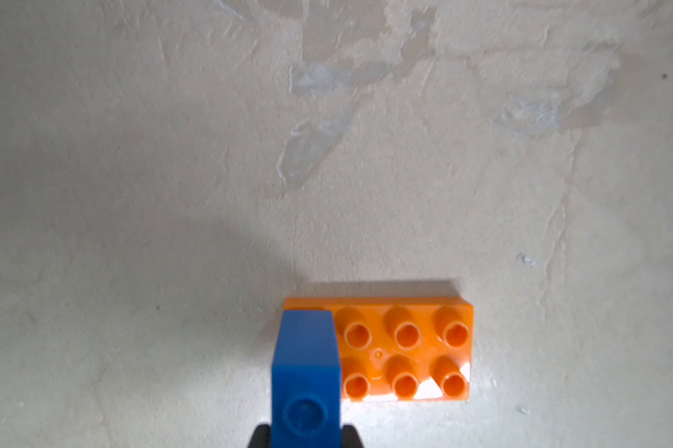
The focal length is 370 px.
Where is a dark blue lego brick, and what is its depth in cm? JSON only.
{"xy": [307, 370], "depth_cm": 8.5}
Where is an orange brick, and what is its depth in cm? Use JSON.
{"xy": [403, 338], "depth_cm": 12.3}
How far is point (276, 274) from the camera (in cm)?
12.4
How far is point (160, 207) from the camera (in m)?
0.121
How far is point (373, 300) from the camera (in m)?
0.126
